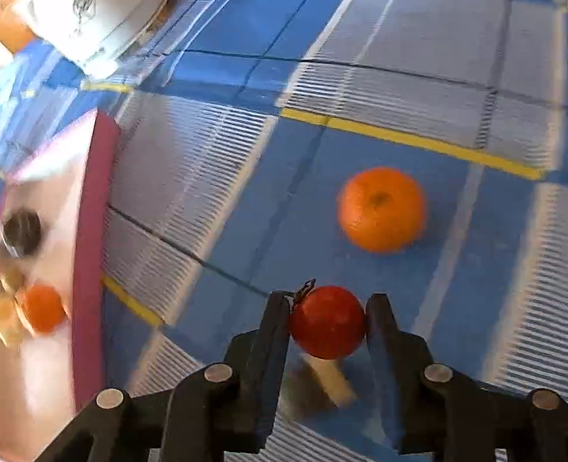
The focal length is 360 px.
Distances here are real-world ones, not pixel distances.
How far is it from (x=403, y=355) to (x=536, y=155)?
5.53 inches

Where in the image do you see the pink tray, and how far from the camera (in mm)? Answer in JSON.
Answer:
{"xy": [91, 255], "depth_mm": 236}

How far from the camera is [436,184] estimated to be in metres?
0.174

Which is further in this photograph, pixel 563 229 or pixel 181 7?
pixel 181 7

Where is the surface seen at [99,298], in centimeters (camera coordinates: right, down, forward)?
(-13.3, 4.9, 23.3)

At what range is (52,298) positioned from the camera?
0.764 ft

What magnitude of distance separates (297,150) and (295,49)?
9.5cm

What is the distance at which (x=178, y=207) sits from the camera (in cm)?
23.8

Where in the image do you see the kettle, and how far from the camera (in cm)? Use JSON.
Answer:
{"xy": [91, 3], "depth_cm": 29.3}

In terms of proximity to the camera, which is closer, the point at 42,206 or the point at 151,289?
the point at 151,289

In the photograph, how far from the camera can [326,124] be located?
21.5 centimetres

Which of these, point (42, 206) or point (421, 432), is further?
point (42, 206)

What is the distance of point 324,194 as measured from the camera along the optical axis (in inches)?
7.83

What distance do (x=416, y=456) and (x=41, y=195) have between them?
406 mm

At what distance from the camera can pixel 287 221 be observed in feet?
0.663

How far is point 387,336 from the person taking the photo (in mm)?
97

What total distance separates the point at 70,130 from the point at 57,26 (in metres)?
0.145

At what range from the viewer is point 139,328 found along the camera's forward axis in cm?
21.4

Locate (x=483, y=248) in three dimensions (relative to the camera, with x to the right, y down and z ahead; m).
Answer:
(0.094, 0.009, 0.153)
